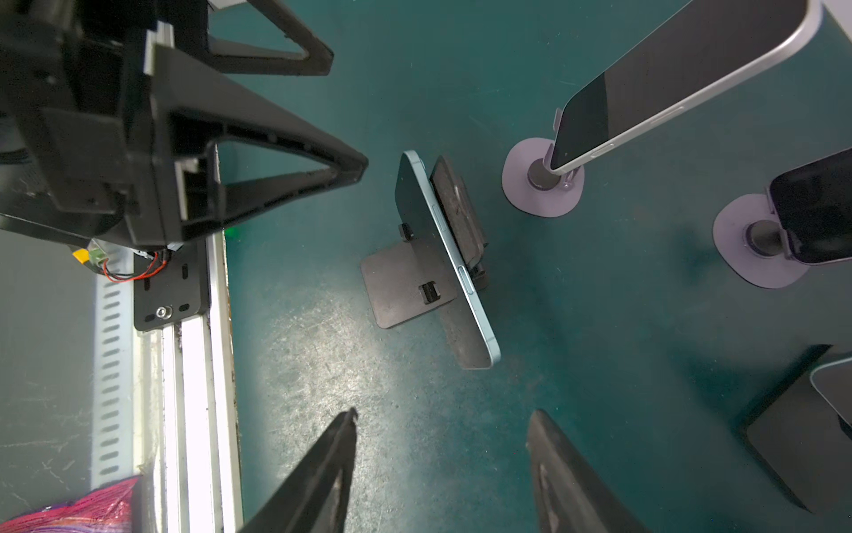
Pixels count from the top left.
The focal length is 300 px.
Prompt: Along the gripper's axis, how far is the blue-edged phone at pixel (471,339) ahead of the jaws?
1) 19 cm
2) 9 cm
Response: 2)

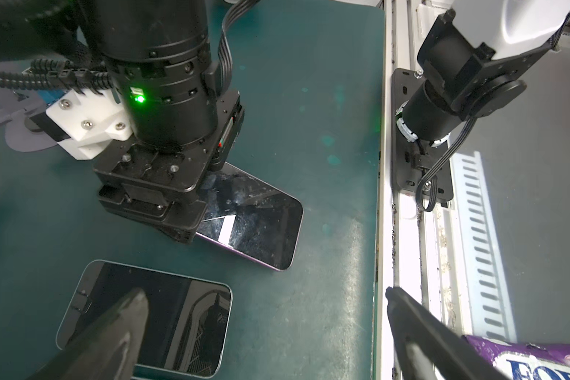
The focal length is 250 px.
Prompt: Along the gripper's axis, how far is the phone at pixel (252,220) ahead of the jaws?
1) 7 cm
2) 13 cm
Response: 2)

